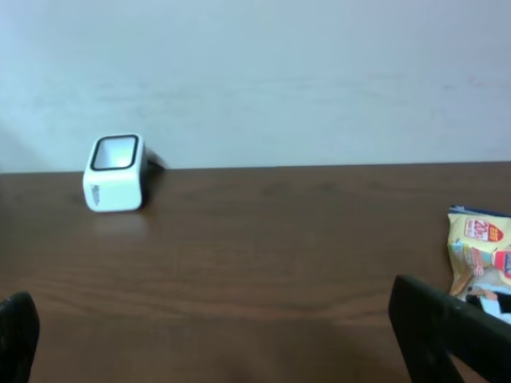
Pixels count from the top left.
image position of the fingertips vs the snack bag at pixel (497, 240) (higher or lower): lower
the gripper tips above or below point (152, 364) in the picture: above
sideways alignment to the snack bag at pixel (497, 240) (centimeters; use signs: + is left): -31.2
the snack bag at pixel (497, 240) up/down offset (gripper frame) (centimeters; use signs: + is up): -13.0
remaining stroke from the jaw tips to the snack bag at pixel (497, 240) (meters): 0.241
